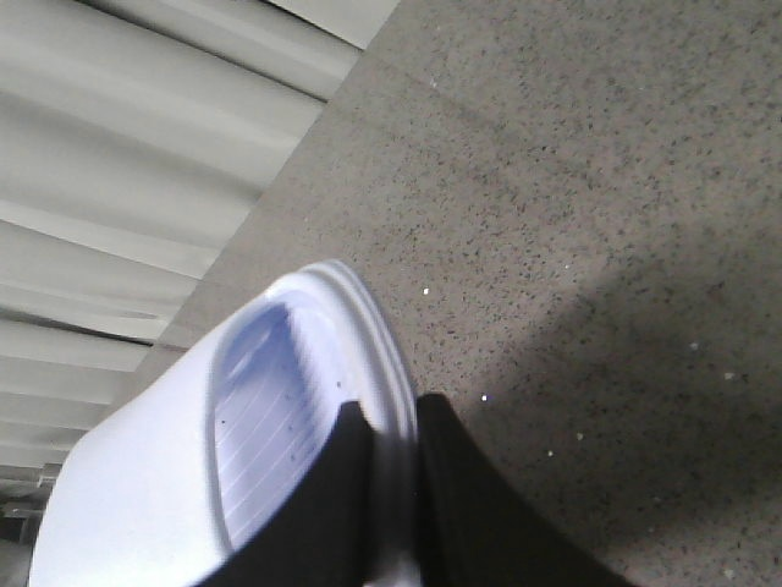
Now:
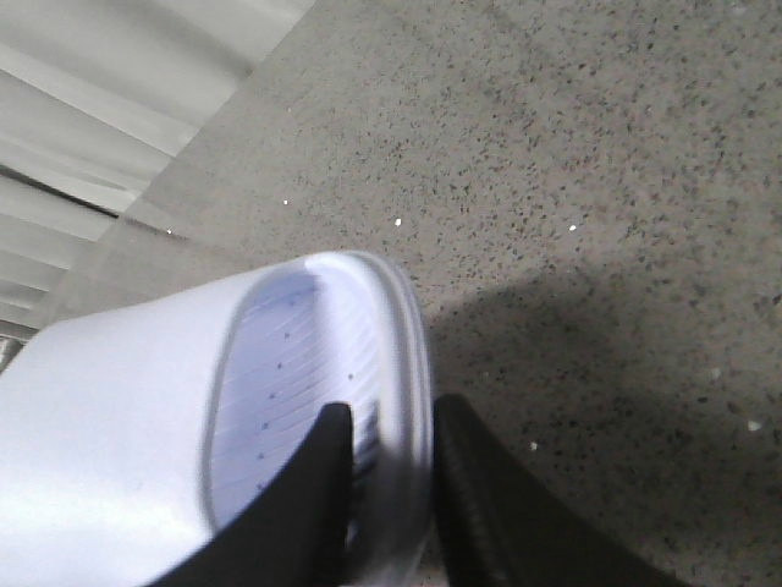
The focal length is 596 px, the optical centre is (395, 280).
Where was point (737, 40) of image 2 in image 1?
[650, 113]
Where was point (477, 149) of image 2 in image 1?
[478, 222]
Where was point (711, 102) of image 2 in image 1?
[643, 158]
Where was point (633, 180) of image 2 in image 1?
[602, 223]
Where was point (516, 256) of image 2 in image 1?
[529, 296]
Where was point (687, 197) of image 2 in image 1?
[643, 227]
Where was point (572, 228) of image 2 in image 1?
[566, 266]
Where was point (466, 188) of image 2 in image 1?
[476, 254]
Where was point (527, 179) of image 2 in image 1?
[523, 237]
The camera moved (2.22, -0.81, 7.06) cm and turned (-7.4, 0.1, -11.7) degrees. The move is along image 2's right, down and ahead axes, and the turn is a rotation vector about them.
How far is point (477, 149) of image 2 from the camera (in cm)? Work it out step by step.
Same point in image 1: (478, 222)
Lens distortion: small
Without the rotation = (478, 222) rotated by (7.4, -0.1, 11.7) degrees = (497, 162)
Shift in x = 497 - 477 = 20 px
Pixels from centre = 497 - 395 = 102 px
Depth = (focal length * move right - pixels from centre * move ahead) / shift = (596 * 2.22 - 102 * 7.06) / 20 = (1323.12 - 720.12) / 20 = 603 / 20 = 30.1 cm
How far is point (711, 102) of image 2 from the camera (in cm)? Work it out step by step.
Same point in image 1: (643, 158)
Lens distortion: small
Without the rotation = (643, 158) rotated by (7.4, -0.1, 11.7) degrees = (677, 131)
Shift in x = 677 - 711 = -34 px
Pixels from centre = 677 - 395 = 282 px
Depth = (focal length * move right - pixels from centre * move ahead) / shift = (596 * 2.22 - 282 * 7.06) / (-34) = (1323.12 - 1990.92) / (-34) = -667.8 / (-34) = 19.6 cm
